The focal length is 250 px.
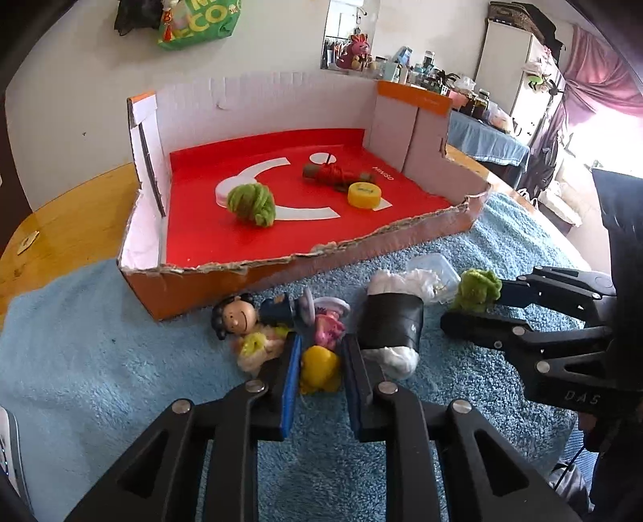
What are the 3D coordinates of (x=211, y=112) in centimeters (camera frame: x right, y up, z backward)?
(-11.9, 18.0, -20.5)

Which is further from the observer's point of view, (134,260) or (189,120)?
(189,120)

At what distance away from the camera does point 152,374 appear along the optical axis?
10.1 cm

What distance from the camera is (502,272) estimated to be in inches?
6.76

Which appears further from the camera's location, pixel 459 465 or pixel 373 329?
pixel 373 329

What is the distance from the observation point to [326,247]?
4.39 inches

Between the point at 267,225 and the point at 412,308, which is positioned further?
the point at 267,225

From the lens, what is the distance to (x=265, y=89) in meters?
0.213

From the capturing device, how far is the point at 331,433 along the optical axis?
9.6 centimetres

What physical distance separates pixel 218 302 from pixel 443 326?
0.418 ft

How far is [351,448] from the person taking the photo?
9.2 centimetres

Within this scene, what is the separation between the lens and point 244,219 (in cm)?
18.2

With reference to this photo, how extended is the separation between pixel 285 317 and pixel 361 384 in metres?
0.056

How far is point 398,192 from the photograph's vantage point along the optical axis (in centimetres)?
23.2

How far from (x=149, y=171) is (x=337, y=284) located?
0.580 feet

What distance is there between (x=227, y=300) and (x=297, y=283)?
0.044 metres

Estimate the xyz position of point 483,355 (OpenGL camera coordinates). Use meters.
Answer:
(0.101, -0.049, -0.125)

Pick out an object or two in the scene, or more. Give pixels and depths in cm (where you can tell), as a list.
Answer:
- dark-haired doll (237, 317): 11.3 cm
- blue towel (101, 361)
- small yellow toy (320, 368): 10.2 cm
- clear plastic cup (434, 269)
- pink figurine (328, 327): 11.9 cm
